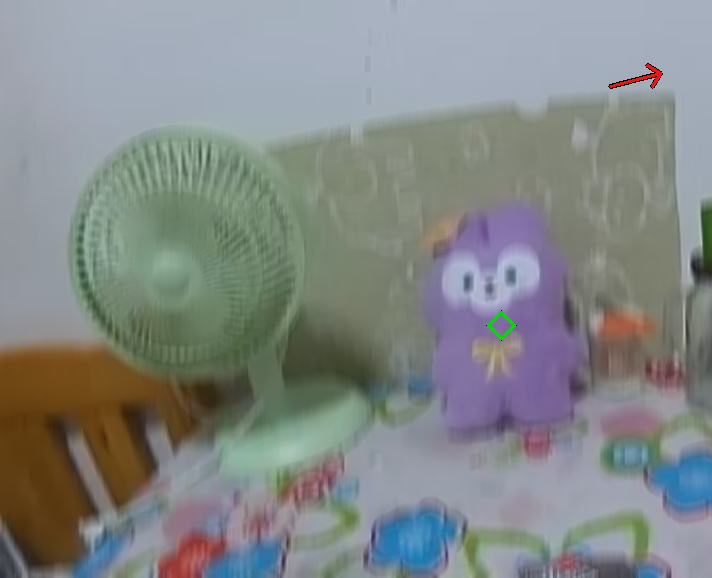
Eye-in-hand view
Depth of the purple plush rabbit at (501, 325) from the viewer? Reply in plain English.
I'd say 22.8 inches.

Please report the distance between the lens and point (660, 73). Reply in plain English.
It's about 23.1 inches away.

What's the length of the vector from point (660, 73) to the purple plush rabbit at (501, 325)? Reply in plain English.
It's about 11.7 inches.

